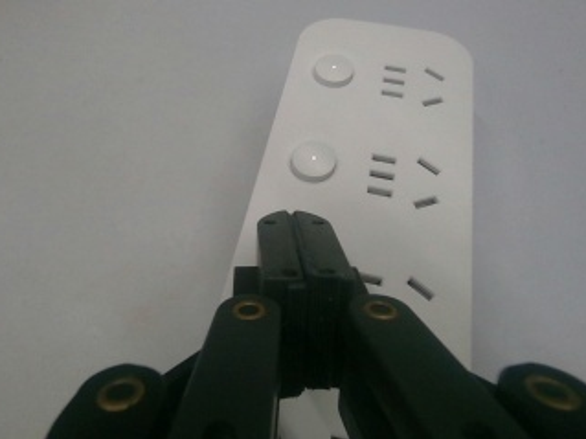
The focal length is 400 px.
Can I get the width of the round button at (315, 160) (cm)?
1.4 cm
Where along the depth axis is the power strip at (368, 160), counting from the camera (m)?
0.128 m
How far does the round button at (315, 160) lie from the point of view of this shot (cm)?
12.7 cm
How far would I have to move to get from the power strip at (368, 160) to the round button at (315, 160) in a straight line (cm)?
1.7 cm
